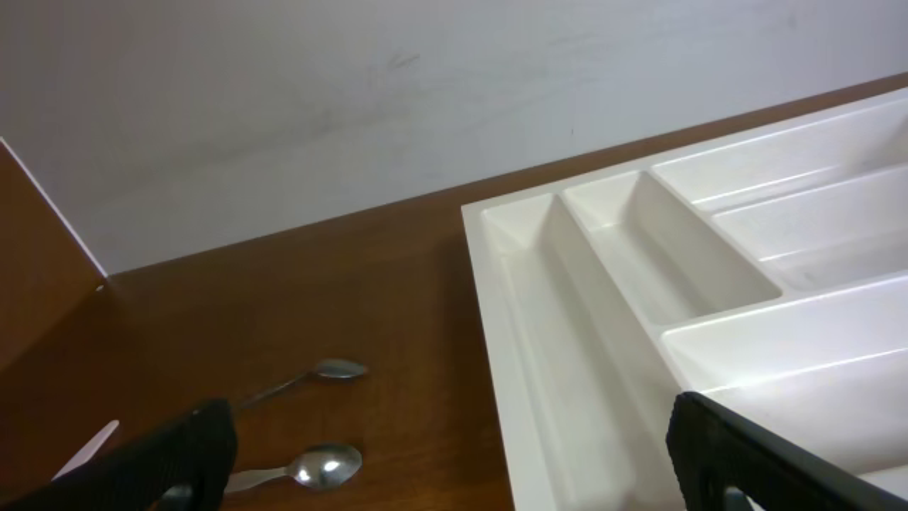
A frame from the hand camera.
- Is the white container at (691, 270) left or right of the gripper, and by how much, in centimetres? Digits only. Count right as positive.
= 18.3
- How far must the end effector travel sideways and vertically to aim directly at the spoon at (327, 466), in centimetres? Digits only. Use signs: + is right and up.
= [-7.9, -16.7]
- If the end effector travels 30 centimetres straight along where it's pointed, does it stop short of the spoon at (327, 466)? Write 1 for yes and 0 for no.
= 0
- How far is it, along the gripper's heading, from the fingertips to the white container at (691, 270), in centimetres? Digits only.
= 24.4
